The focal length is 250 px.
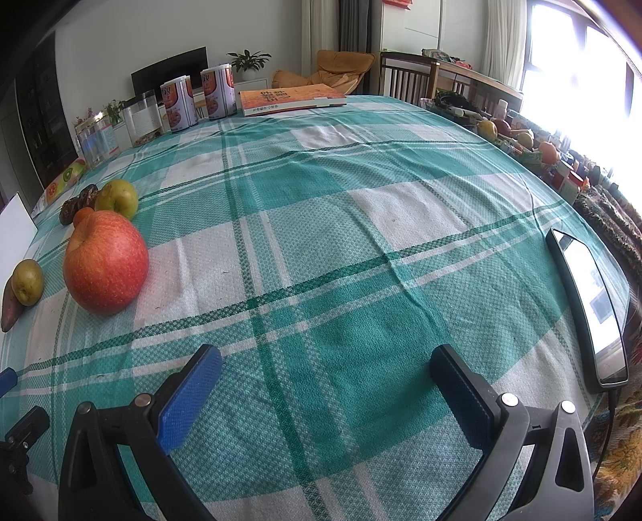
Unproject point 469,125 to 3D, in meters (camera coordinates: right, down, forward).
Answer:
(0.419, -0.438, 0.525)

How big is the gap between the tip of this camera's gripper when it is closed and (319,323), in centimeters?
1.5

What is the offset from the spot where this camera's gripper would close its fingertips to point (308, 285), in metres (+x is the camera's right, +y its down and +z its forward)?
(-0.010, -0.031, 0.008)

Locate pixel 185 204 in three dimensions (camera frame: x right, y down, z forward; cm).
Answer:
(-12.8, -6.6, 19.5)

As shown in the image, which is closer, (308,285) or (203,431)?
(203,431)

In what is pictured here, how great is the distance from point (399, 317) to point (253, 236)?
10.9 centimetres

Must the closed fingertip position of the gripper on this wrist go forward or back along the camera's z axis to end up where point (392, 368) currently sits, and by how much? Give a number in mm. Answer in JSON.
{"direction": "back", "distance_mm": 22}

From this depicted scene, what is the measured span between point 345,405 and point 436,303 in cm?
7.4

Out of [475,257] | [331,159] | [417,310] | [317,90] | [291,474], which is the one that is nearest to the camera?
[291,474]

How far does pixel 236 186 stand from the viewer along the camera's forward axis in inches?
8.21

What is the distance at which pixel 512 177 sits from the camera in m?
0.247

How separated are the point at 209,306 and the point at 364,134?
0.290 meters

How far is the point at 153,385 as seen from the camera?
0.096 metres

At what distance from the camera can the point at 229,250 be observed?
0.156 meters

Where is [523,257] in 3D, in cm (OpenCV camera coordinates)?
(16.0, -1.5, 15.1)

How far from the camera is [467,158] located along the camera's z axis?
26.6cm

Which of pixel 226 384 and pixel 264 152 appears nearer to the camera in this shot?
pixel 226 384

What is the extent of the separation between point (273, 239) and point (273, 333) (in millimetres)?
69

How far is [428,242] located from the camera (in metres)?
0.159

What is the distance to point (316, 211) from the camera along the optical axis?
0.591ft

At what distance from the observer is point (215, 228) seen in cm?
17.1

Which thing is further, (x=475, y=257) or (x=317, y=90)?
(x=317, y=90)

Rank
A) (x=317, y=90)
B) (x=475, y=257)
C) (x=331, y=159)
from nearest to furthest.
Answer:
(x=475, y=257)
(x=331, y=159)
(x=317, y=90)

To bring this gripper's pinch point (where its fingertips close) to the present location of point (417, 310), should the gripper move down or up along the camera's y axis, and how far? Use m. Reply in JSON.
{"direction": "up", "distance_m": 0.018}

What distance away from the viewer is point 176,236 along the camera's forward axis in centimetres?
16.7

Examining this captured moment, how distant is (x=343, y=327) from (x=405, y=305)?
0.036 m

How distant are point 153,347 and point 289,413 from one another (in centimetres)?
8.4
